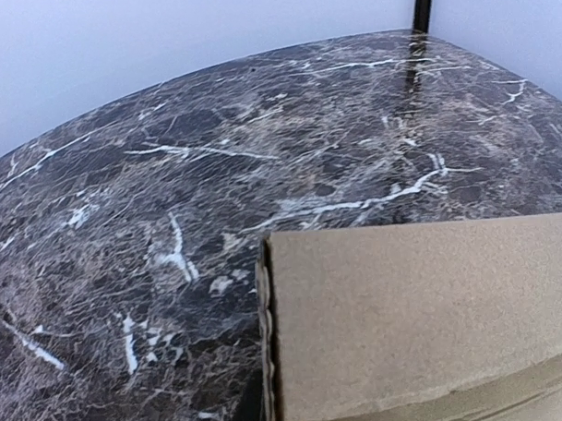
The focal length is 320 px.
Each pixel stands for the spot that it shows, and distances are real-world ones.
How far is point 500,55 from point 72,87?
0.816 metres

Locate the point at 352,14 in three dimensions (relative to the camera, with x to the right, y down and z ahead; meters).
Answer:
(0.149, -0.401, 0.554)

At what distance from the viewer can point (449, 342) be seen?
0.056m

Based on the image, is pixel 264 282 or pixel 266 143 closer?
pixel 264 282

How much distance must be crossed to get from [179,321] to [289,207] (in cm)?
11.6

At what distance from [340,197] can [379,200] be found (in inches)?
1.24

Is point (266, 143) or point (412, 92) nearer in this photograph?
point (266, 143)

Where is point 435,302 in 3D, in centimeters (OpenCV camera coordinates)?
(3.5, 2.1, 6.4)

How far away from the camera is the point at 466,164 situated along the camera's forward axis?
0.265 metres

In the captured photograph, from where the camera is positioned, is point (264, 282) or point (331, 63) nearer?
point (264, 282)

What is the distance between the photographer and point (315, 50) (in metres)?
0.488

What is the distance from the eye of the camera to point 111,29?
37.2cm

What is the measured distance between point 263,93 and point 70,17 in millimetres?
314

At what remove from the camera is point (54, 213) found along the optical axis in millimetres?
254

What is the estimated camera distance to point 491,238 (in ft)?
0.254

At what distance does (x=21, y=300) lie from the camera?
0.187 meters

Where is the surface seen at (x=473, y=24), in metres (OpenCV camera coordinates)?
(0.432, -0.411, 0.530)

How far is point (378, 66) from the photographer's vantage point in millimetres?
427

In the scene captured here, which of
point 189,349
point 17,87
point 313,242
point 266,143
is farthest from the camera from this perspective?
point 17,87

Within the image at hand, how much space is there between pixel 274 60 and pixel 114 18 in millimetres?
258

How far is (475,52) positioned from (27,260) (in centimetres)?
85.5

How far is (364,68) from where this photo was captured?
423 mm

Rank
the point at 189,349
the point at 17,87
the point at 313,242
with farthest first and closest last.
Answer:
the point at 17,87, the point at 189,349, the point at 313,242
